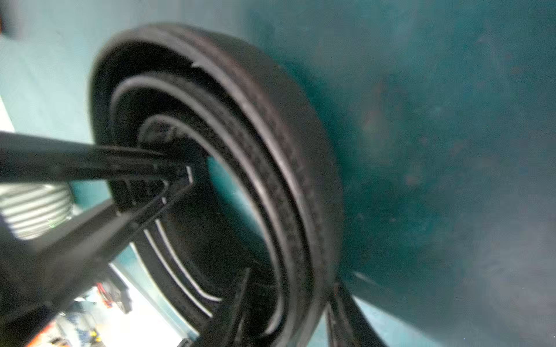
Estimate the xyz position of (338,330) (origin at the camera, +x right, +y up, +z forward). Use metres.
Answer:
(0.020, -0.050, 0.065)

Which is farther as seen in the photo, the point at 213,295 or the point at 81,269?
the point at 213,295

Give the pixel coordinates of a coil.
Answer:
[271,126]

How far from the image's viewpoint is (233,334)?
67 mm

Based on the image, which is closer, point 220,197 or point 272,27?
point 272,27

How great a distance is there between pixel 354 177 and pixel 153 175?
9.4 centimetres

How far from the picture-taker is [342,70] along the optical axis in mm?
73

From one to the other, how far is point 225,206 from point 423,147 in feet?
0.357

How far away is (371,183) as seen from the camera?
0.079 meters

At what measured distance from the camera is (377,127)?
7.2cm

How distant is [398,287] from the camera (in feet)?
0.282

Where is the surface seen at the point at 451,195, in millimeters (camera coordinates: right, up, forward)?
(60, -8, 67)

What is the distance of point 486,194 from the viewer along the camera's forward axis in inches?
2.46

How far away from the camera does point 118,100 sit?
0.275 ft

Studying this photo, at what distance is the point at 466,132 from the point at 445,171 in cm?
1.3

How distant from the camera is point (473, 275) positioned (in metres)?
0.070
